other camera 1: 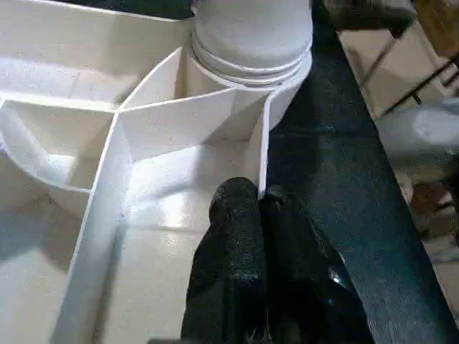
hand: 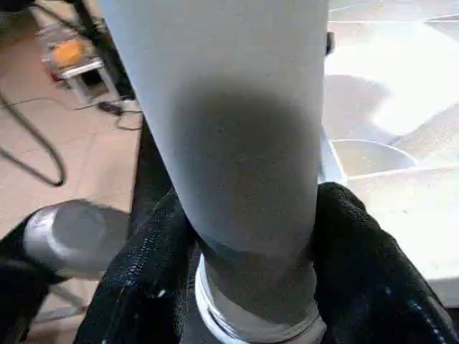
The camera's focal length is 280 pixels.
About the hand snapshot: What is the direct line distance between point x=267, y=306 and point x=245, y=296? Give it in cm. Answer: 0.9 cm
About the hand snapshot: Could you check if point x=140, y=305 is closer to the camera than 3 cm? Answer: nope
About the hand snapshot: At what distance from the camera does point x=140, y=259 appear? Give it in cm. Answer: 6.8 cm
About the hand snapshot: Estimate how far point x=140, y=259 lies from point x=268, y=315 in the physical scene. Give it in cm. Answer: 5.8 cm
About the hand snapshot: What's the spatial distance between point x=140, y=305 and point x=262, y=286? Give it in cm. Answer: 4.5 cm
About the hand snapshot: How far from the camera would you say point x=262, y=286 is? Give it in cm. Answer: 9.3 cm
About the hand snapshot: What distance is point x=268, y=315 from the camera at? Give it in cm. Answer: 10.2 cm
